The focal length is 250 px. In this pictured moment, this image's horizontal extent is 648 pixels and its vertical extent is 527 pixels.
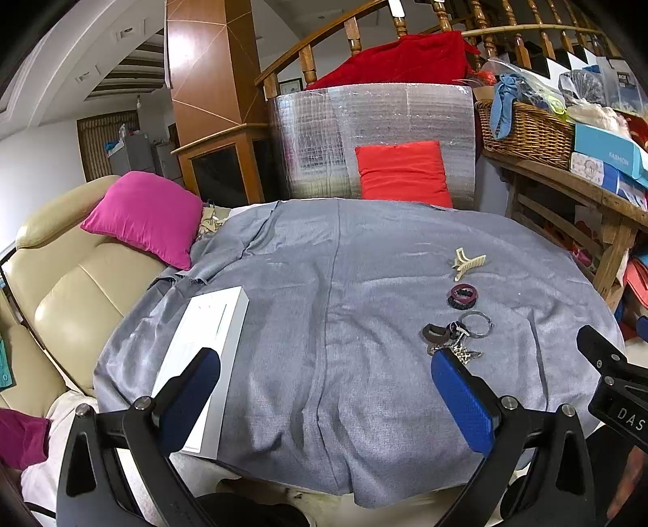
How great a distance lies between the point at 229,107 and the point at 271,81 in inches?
12.95

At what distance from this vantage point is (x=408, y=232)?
74.0cm

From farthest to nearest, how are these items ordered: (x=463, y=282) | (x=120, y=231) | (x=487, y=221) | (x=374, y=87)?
(x=374, y=87) > (x=487, y=221) > (x=120, y=231) > (x=463, y=282)

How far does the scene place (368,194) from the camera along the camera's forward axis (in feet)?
3.35

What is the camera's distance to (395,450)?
0.26m

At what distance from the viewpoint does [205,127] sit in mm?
922

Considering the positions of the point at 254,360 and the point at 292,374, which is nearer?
the point at 292,374

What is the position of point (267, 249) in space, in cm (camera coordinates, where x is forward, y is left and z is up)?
(79.1, 18.0, 9.3)

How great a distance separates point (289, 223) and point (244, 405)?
0.63 meters

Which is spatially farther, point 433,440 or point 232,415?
point 232,415

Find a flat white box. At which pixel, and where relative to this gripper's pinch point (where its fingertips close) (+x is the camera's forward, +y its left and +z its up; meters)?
(196,334), offset (0.301, 0.246, -0.074)

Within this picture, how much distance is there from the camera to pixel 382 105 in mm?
943

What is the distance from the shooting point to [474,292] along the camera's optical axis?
427mm

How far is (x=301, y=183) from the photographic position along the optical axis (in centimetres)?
124.8

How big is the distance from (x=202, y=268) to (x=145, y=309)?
215 mm

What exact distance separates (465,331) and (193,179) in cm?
129.7

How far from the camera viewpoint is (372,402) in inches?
12.21

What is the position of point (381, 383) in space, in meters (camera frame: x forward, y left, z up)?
(0.330, -0.085, -0.151)
